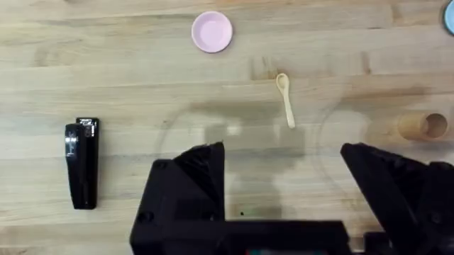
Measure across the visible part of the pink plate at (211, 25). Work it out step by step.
Actual size ≈ 7.8 cm
Edge pixels: (191, 32), (232, 32)
Size in the image = 232 - 191 = 41 px
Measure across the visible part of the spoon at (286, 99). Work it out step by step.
Actual size ≈ 11.1 cm
Edge pixels: (281, 73), (292, 128)
Size in the image = √((292 - 281)² + (128 - 73)²) = 56 px
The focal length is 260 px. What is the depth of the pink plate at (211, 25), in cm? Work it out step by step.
Depth = focal length × actual size / size in the image = 260 × 7.8 / 41 = 49.5 cm
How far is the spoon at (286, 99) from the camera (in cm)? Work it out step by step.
Depth = focal length × actual size / size in the image = 260 × 11.1 / 56 = 51.5 cm
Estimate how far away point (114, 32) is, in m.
0.514
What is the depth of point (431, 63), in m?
0.509
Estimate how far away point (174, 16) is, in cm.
51.2
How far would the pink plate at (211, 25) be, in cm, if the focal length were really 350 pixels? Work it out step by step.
Depth = focal length × actual size / size in the image = 350 × 7.8 / 41 = 66.6 cm
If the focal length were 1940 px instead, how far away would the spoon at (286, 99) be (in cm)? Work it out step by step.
Depth = focal length × actual size / size in the image = 1940 × 11.1 / 56 = 384.5 cm
